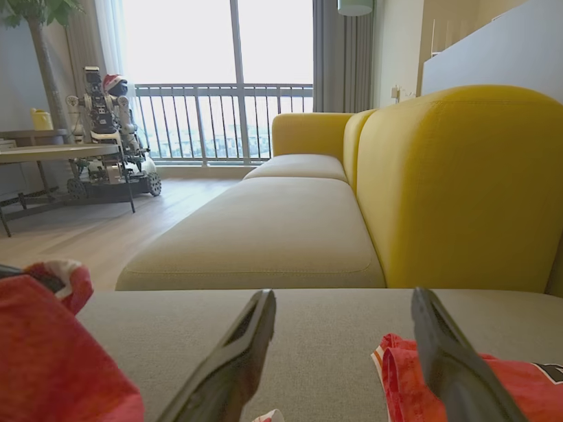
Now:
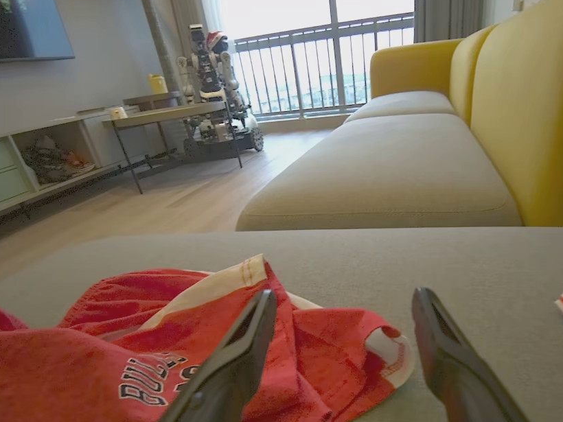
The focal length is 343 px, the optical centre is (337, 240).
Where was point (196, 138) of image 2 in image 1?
[83, 178]
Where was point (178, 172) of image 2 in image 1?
[56, 215]
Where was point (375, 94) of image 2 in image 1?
[276, 153]
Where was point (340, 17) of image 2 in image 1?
[245, 79]
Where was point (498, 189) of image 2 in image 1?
[365, 253]
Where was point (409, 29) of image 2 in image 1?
[309, 98]
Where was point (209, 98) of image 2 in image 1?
[102, 140]
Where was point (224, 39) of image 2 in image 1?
[123, 83]
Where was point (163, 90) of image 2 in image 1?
[48, 126]
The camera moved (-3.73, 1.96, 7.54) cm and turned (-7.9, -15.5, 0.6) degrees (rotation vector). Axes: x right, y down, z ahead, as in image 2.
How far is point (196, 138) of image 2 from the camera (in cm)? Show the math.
In image 1: (83, 178)
Lens distortion: too large to triangulate
Depth: about 273.4 cm
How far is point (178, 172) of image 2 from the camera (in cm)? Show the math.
In image 1: (56, 215)
Lens distortion: too large to triangulate
Depth: about 253.3 cm
